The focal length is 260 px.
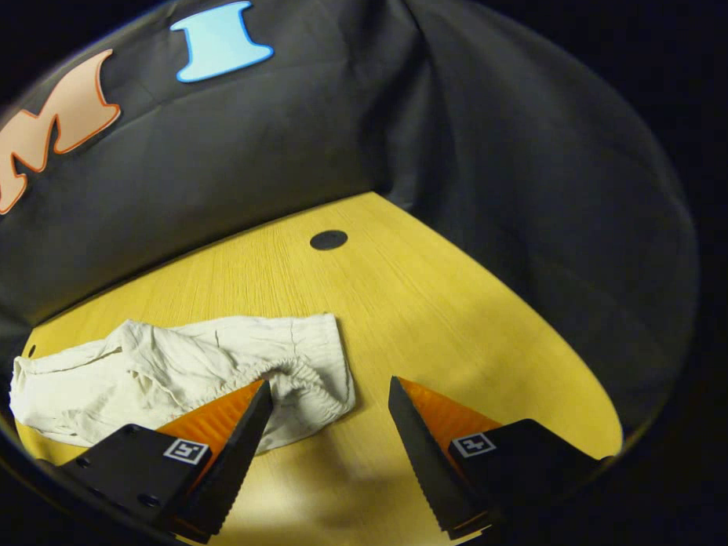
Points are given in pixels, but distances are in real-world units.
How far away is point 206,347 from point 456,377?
0.705 ft

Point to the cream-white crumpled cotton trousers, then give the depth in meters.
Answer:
[176,372], 0.151 meters

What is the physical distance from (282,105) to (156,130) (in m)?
0.22

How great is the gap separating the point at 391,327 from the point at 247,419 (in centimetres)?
15.7

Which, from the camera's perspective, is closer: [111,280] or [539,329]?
[539,329]

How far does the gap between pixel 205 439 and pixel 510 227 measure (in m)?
0.60

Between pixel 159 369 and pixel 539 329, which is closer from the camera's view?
pixel 159 369

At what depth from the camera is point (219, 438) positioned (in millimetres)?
67

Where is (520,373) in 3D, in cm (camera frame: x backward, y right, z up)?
(-16.5, 13.6, -9.2)

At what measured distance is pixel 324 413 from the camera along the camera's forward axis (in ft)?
0.47

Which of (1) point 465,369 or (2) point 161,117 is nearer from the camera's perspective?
(1) point 465,369

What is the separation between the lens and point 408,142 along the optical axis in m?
0.45

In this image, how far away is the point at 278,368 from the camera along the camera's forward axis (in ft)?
0.49

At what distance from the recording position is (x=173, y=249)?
0.37 metres

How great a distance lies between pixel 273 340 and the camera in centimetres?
20.9

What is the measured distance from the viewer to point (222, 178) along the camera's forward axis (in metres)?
0.34

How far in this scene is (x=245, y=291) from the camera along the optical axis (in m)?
0.29

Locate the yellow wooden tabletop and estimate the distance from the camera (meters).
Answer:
(419, 305), 0.242 meters

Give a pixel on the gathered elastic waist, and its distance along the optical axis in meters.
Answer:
(293, 376), 0.150 meters

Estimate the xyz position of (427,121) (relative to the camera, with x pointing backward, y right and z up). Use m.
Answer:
(-0.436, 0.152, 0.366)
